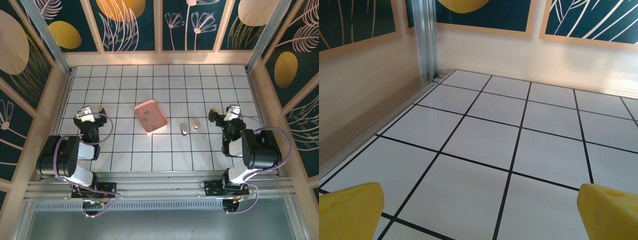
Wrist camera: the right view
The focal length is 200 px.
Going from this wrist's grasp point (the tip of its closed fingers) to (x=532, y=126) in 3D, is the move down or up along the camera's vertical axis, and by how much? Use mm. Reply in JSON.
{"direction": "up", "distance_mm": 25}

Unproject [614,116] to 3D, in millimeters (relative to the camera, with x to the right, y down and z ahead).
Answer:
(261, -9, 373)

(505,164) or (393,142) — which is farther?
(393,142)

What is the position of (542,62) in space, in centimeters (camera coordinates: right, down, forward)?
(15.2, -13.6, 45.8)

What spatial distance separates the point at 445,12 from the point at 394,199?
1.398 feet

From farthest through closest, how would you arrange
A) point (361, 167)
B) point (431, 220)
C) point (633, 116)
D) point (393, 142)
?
point (633, 116), point (393, 142), point (361, 167), point (431, 220)

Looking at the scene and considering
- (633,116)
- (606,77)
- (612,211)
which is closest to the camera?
(612,211)

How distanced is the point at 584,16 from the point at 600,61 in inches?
3.97

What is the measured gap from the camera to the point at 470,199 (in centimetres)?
21.7

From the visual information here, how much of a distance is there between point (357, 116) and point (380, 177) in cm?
16.3

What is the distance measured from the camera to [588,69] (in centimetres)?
43.7

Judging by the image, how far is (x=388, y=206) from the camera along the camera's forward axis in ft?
0.674

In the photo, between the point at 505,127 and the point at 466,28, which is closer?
the point at 505,127

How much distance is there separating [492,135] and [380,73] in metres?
0.252

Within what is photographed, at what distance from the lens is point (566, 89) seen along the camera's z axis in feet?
1.518

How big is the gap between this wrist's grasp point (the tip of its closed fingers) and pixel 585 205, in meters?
0.048

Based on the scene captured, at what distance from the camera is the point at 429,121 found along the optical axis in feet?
1.095

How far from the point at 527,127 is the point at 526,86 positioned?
0.534 feet

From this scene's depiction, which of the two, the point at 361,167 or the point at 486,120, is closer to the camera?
the point at 361,167

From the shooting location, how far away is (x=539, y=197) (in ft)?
0.732

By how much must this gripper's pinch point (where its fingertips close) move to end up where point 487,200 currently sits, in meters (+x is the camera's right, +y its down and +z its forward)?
(0.009, 0.053, 0.123)

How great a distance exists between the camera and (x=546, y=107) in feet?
1.276

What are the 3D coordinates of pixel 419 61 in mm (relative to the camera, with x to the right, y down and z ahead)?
(-147, -151, 501)

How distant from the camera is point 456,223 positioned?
7.65 inches

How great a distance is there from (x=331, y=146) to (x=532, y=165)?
0.306 meters

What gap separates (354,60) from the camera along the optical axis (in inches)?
12.72

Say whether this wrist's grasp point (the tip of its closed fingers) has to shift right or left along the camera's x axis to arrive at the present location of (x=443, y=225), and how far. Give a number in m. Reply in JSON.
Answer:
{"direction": "left", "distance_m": 0.034}
